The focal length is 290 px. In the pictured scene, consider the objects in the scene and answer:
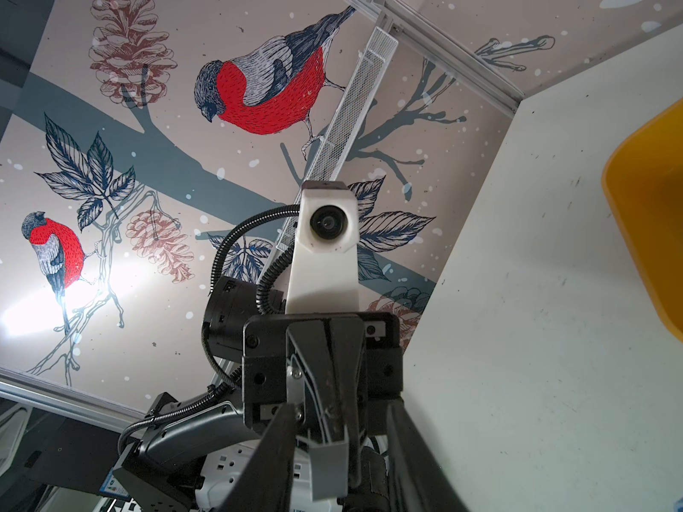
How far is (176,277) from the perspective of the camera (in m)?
0.644

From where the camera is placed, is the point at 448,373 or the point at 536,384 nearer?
the point at 536,384

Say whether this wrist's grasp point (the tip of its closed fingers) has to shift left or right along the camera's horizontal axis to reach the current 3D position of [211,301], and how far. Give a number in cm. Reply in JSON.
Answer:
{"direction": "left", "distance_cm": 10.8}

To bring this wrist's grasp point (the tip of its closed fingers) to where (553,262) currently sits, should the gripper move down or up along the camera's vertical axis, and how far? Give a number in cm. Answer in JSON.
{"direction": "up", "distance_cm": 4.0}

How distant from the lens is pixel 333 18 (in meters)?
0.629

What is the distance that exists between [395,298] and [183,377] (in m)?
0.537

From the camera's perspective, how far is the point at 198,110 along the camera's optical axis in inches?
23.97

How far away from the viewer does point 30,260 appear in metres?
0.594

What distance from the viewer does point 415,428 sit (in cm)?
8.1

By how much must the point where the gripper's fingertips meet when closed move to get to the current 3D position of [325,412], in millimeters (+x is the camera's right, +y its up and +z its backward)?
(-5, -7, -15)

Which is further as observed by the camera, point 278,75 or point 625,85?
point 278,75

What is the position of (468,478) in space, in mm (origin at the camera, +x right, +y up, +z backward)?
(177, -291, -405)

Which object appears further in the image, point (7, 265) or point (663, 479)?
point (7, 265)

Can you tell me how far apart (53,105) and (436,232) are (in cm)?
86.1

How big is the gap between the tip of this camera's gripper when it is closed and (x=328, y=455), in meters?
0.014

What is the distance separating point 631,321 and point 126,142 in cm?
86.0

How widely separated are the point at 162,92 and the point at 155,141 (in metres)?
0.096

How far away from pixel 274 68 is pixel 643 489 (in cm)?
79.6

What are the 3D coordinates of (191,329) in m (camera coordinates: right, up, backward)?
(-0.345, -0.158, -0.663)

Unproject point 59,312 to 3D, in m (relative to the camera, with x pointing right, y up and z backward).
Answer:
(-0.603, -0.113, -0.615)

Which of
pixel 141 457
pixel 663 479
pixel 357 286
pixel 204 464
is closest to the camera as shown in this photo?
pixel 357 286

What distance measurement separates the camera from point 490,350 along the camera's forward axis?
1.499ft

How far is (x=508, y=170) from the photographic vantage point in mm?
593

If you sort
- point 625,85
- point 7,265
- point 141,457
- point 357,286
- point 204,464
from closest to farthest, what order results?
1. point 357,286
2. point 141,457
3. point 204,464
4. point 625,85
5. point 7,265

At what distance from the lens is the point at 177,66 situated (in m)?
0.592

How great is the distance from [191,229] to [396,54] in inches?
23.68

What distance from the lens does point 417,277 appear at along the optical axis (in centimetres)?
74.2
